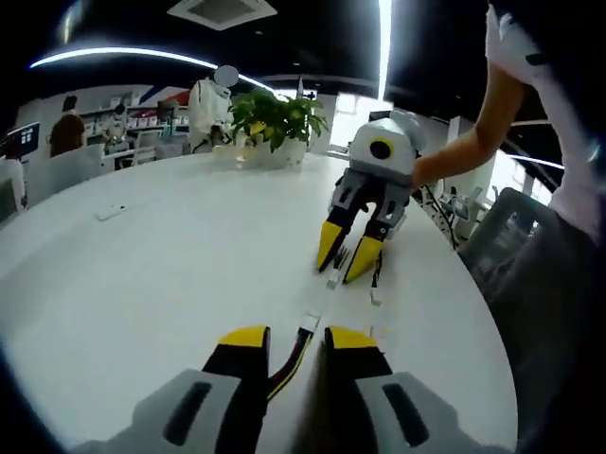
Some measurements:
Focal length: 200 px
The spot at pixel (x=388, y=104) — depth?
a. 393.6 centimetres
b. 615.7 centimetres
a

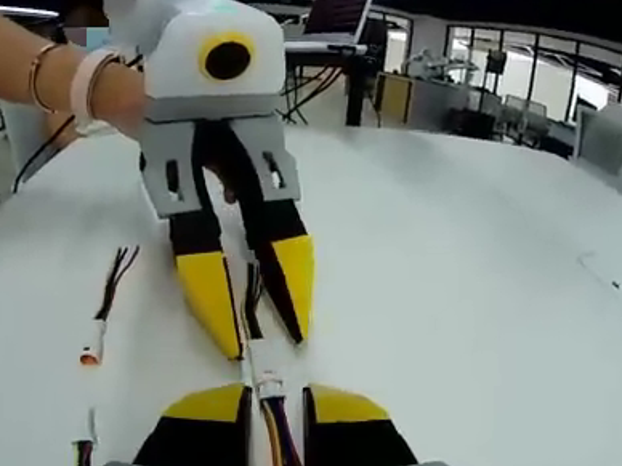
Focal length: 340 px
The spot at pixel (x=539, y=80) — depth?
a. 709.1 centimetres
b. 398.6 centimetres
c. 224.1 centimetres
b

